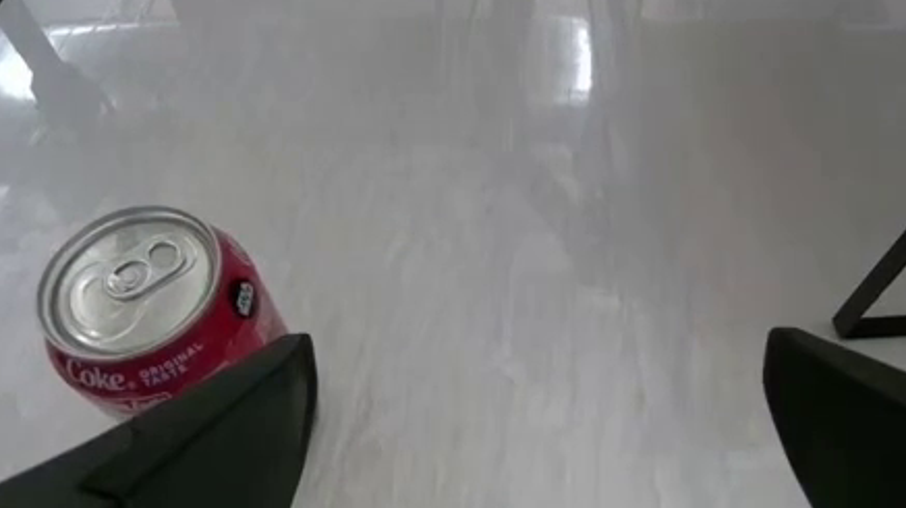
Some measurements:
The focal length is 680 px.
[request] Find the left/right offset of the red Coca-Cola can at (156,307) relative to the tips of the gripper. Report lengths in cm.
[reply] Left: 10.5 cm.
[request] Tell me the distance from the camera to the red Coca-Cola can at (156,307). Report lengths in cm.
[reply] 19.6 cm.
